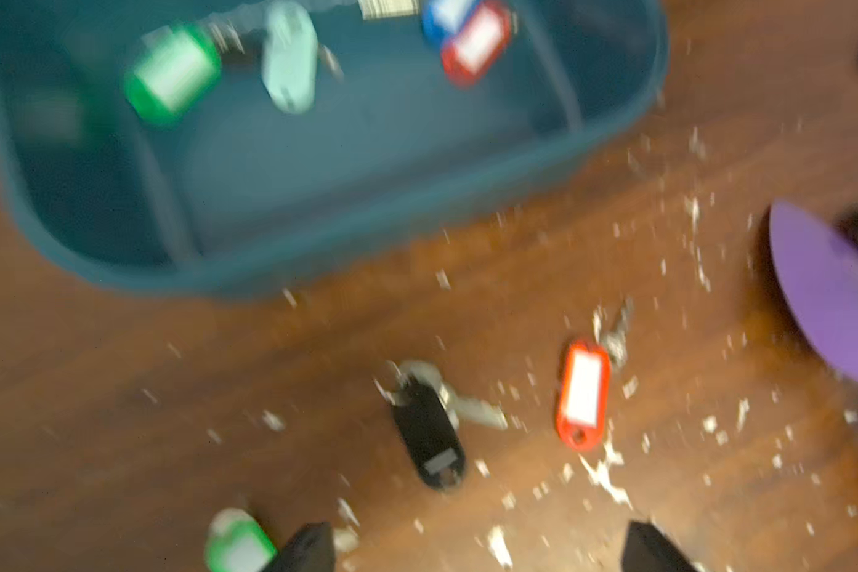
<question>Depth estimate for the green key tag seen at (290, 52), please. Use cm. Leave out the unit.</question>
<answer>21.3</answer>
<question>I'd like to know the width of the green key tag seen at (290, 52). Use cm. Leave out the unit.</question>
<answer>2.6</answer>
<question>Before I do anything, I need to know how wide the red tag seen at (478, 44) is. Use cm. Leave out the unit.</question>
<answer>2.4</answer>
